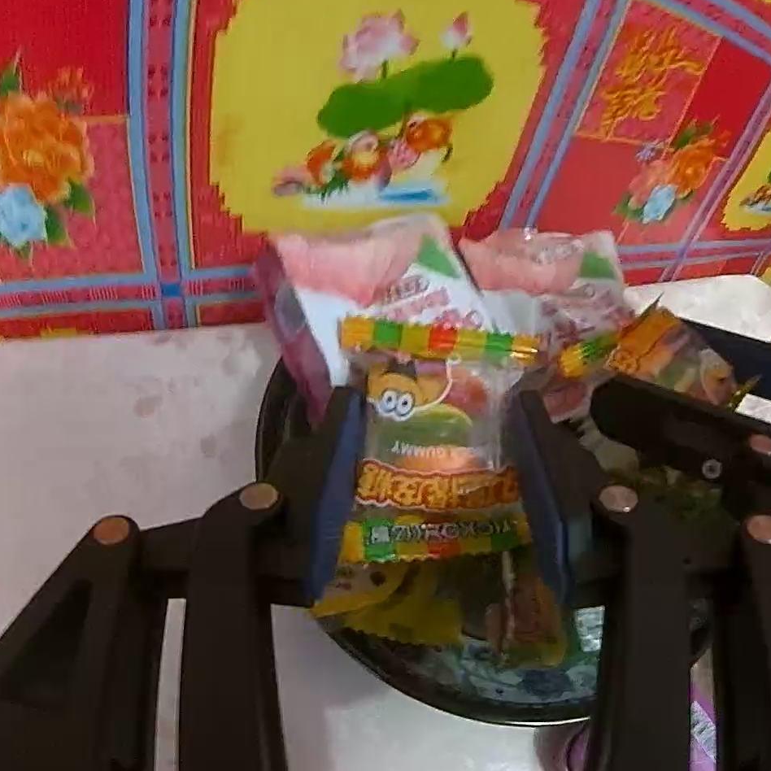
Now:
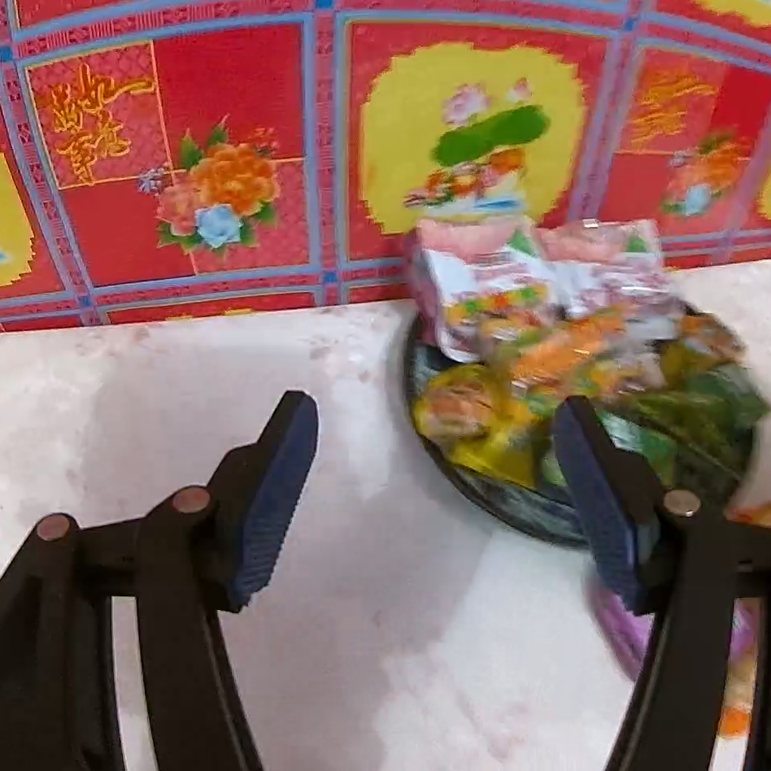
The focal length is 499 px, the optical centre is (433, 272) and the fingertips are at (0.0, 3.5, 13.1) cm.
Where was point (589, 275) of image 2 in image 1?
[538, 312]
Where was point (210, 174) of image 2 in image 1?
[1, 140]
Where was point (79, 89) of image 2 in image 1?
out of view
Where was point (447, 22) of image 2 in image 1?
out of view
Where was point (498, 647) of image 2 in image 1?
out of view
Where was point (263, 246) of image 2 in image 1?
[79, 245]
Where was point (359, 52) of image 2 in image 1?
out of view
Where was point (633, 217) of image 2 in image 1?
[590, 227]
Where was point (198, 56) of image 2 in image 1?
out of view
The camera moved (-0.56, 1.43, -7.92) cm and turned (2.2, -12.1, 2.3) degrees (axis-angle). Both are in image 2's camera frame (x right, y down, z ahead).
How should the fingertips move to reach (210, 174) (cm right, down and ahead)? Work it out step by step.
Same point in image 1: (1, 140)
Lens distortion: too large to triangulate
Depth by eye ≈ 21.2 cm
Right of the camera ≈ -10.4 cm
Down from the camera ≈ -4.6 cm
From the fingertips = (right, down, depth) − fingertips = (-10.4, -4.6, 21.2) − (0.0, 3.5, 13.1) = (-10.4, -8.1, 8.1) cm
Between the fingers? no
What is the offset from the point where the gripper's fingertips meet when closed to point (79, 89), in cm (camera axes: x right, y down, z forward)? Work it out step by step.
Same point in image 1: out of view, so can't triangulate
Depth by eye ≈ 16.6 cm
Right of the camera ≈ -15.4 cm
Down from the camera ≈ -8.0 cm
From the fingertips = (right, down, depth) − fingertips = (-15.4, -8.0, 16.6) − (0.0, 3.5, 13.1) = (-15.4, -11.5, 3.5) cm
Between the fingers? no
